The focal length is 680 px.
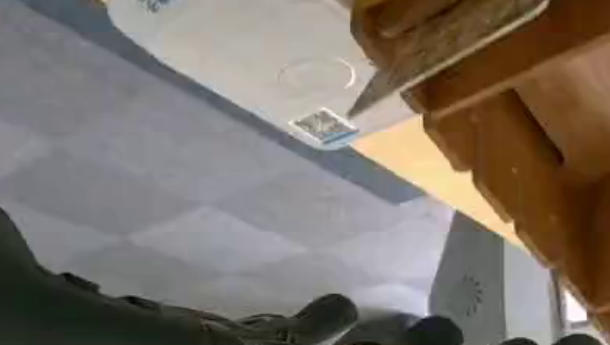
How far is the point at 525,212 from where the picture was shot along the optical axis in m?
0.218

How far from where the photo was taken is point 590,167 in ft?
0.797

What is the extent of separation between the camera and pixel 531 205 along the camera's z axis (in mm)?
222

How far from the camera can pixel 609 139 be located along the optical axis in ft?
0.757

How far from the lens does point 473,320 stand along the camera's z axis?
1316mm

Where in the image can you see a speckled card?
(473, 24)

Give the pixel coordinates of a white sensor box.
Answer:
(234,3)
